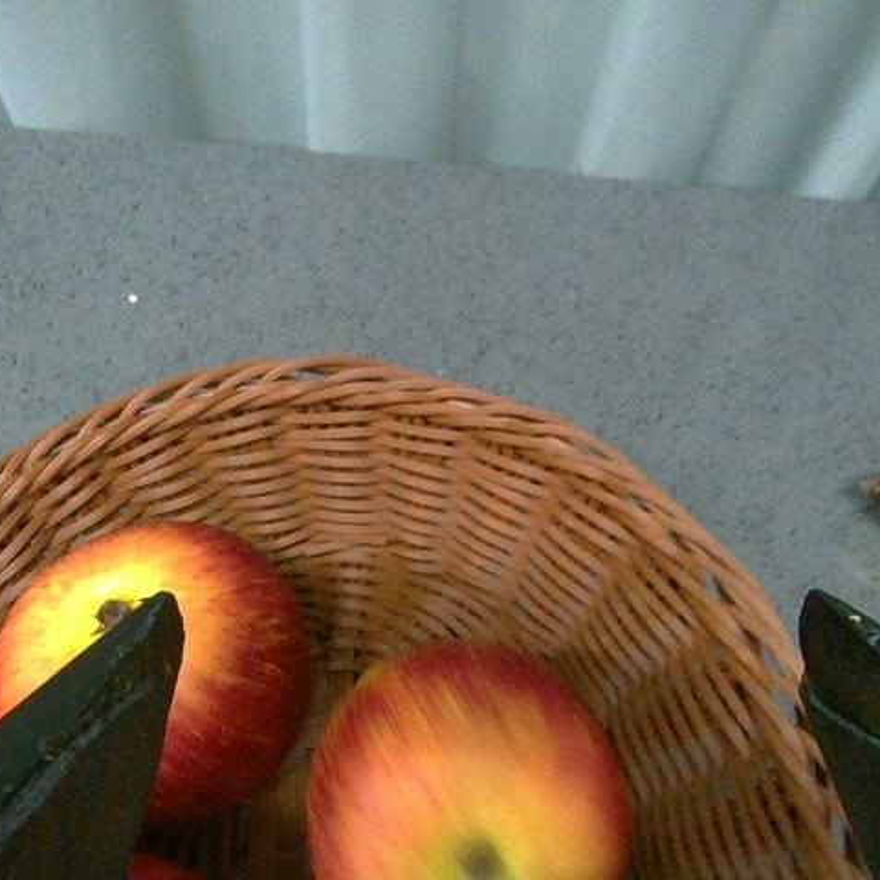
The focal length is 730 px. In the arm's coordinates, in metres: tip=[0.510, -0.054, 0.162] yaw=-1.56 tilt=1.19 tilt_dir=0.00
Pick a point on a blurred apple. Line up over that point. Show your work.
Blurred apple: at (466, 769)
Going straight down, the gripper lands at: (442, 722)
Gap right in the picture ~ 0.005 m
Gap up in the picture ~ -0.009 m
Picture right, in the arm's axes = (cos(yaw), sin(yaw)) = (cos(-1.56), sin(-1.56)) = (0.011, -1.000)
Picture up, in the arm's axes = (-sin(yaw), cos(yaw)) = (1.000, 0.011)
Move = gap right * picture right + gap up * picture up = 0.005 * (0.011, -1.000) + (-0.009) * (1.000, 0.011) = (-0.009, -0.005) m
New position = tip + move = (0.510, -0.054) + (-0.009, -0.005) = (0.501, -0.059) m
Distance to move = sqrt((-0.009)**2 + (-0.005)**2) = 0.010 m
Lined up before the move (within 0.02 m)? 0.010 < 0.02, so yes
